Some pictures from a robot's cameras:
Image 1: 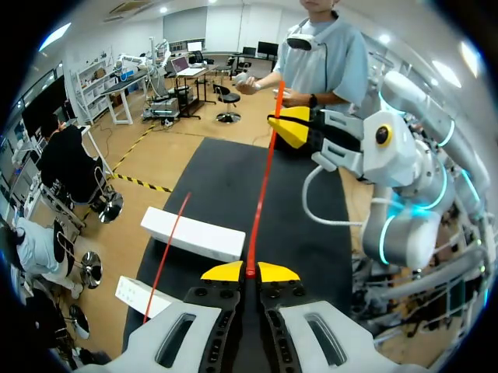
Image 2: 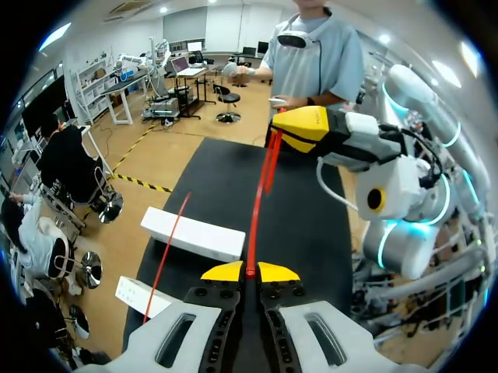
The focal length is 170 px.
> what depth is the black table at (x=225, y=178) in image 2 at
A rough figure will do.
About 62 cm
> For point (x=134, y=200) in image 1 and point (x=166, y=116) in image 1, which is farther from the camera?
Point (x=166, y=116) in image 1
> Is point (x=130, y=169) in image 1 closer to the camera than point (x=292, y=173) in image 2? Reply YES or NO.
NO
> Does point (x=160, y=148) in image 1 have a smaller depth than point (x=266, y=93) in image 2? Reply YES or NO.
YES
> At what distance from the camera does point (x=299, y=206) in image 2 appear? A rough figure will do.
About 59 cm
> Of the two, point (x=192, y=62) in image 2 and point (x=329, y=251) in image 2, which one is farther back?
Point (x=192, y=62) in image 2
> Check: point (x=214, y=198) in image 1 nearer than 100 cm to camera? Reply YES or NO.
YES
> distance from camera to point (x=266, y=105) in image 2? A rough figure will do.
About 277 cm
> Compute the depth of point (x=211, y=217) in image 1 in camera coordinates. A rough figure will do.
About 52 cm
